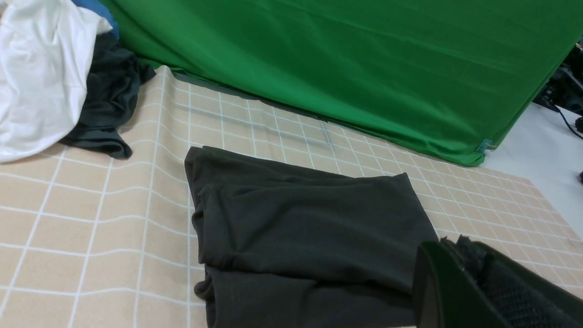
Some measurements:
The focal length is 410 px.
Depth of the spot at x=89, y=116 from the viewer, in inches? about 19.0 in
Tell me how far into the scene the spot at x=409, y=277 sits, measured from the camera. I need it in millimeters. about 473 mm
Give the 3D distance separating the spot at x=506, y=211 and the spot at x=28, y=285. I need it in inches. about 30.7 in
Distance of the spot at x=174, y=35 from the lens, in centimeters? about 62.1 cm
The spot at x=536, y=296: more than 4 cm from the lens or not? yes
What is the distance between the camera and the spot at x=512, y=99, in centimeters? about 82.6 cm
